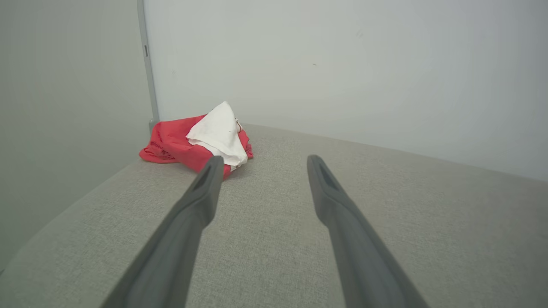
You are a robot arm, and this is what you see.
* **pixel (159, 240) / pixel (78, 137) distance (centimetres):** 73.2
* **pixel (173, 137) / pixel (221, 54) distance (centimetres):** 45.1
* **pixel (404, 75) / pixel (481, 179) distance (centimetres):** 33.3
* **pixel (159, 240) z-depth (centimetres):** 6.1
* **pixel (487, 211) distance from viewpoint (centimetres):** 31.0
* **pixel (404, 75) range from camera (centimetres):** 58.5
